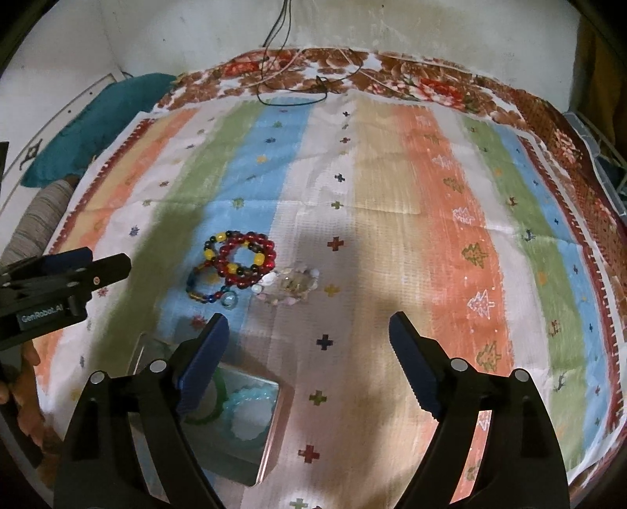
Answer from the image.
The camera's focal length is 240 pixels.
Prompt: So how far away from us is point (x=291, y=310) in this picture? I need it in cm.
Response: Somewhere near 24.6 centimeters.

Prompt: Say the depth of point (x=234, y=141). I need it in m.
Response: Estimated at 0.429 meters.

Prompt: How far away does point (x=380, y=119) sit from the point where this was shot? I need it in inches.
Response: About 17.6 inches.

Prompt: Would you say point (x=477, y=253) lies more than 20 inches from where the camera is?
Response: Nope

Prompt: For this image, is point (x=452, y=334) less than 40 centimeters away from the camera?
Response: Yep

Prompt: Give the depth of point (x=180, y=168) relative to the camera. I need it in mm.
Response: I'd estimate 399 millimeters.

